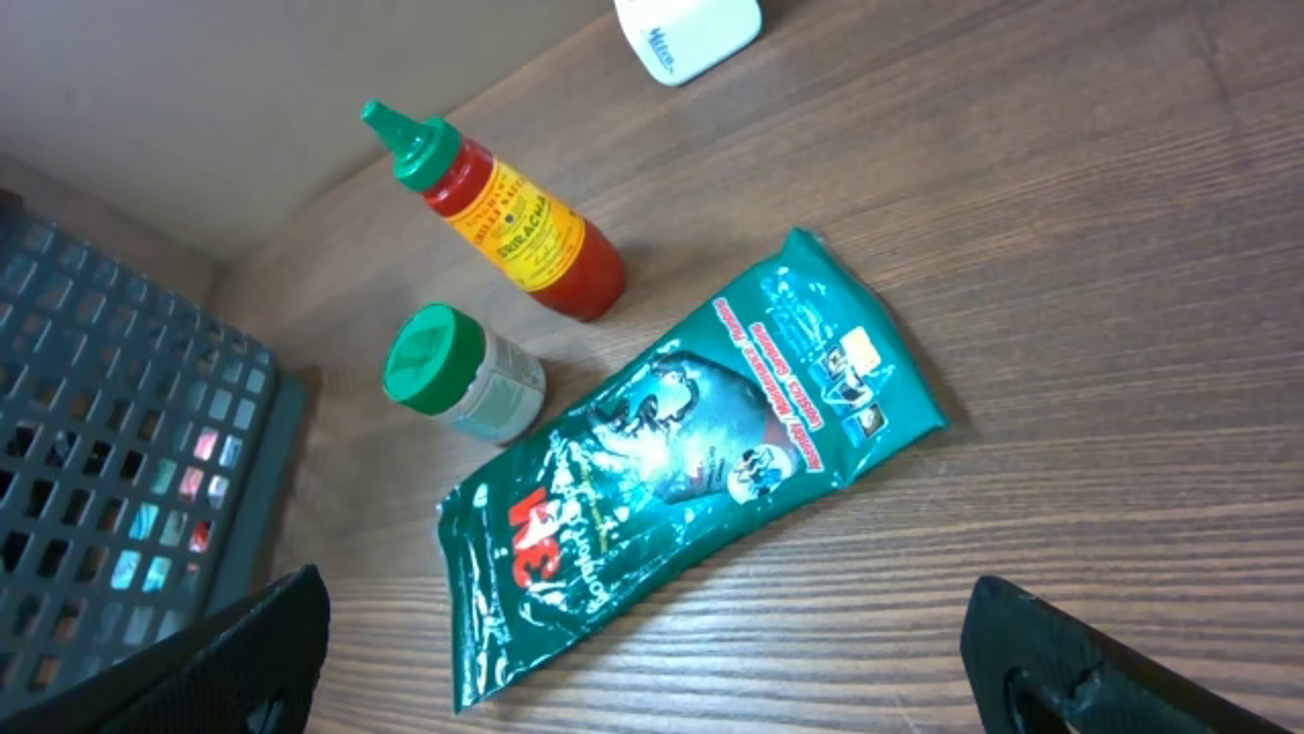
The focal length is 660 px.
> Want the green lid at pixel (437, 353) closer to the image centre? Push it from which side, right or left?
Left
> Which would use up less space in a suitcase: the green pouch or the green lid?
The green lid
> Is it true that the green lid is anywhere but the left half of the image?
No
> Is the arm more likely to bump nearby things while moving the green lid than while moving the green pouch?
No
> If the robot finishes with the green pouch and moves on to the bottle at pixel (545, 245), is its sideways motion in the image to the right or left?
Left
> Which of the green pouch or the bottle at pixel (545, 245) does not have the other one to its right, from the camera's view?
The green pouch
